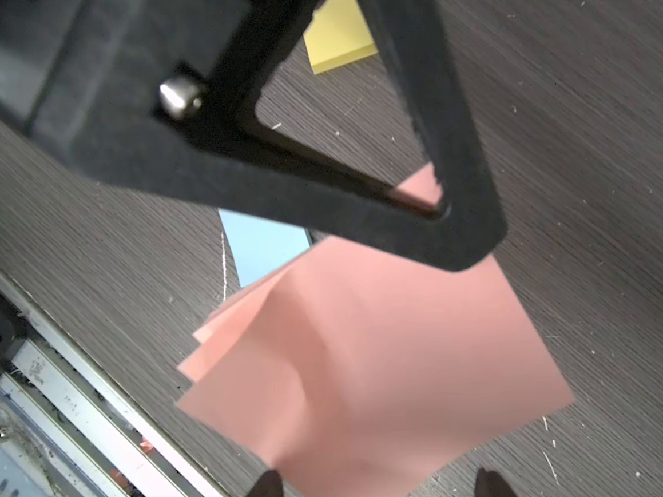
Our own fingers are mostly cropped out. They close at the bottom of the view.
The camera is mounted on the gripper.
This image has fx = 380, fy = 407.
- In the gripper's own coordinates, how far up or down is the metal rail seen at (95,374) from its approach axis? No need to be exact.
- down: 94 millimetres
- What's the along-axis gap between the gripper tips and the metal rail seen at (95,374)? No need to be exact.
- 147 millimetres
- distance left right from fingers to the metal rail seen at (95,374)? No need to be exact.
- left: 206 millimetres
